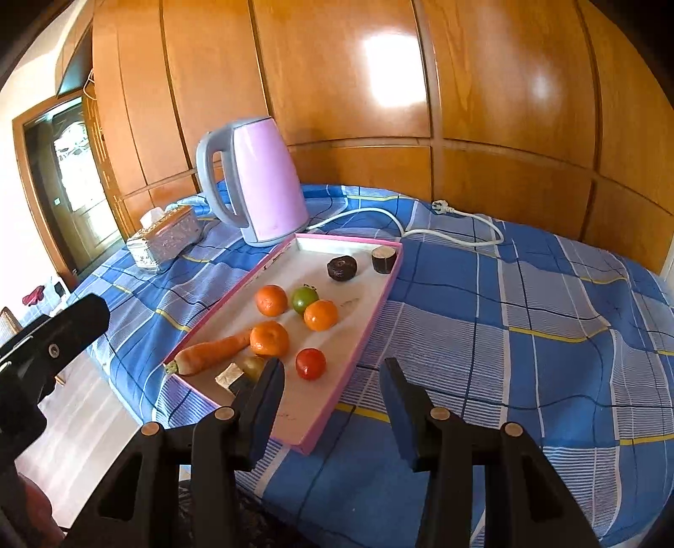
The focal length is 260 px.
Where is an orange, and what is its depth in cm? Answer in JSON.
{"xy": [321, 315], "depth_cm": 27.3}
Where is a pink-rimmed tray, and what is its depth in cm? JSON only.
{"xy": [298, 261], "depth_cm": 41.4}
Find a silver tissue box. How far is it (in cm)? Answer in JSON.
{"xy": [158, 244], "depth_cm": 47.4}
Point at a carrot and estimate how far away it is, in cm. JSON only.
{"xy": [193, 360], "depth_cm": 22.9}
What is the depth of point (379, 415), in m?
0.202
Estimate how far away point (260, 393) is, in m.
0.089
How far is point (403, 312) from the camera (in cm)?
30.0
